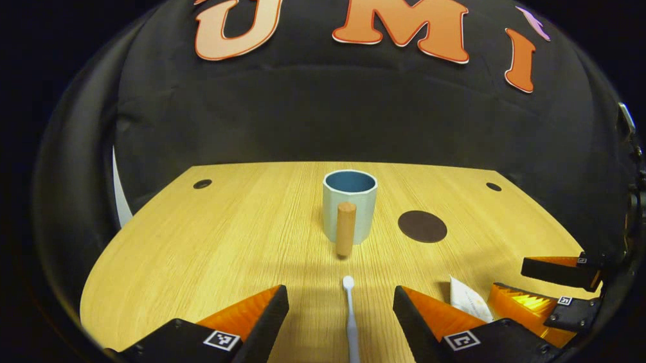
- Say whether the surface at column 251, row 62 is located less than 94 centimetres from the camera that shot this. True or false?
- true
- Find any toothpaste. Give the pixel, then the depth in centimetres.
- I don't see any toothpaste in this image.
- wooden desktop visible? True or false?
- true
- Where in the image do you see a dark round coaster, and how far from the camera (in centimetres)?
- column 422, row 226, 31 centimetres
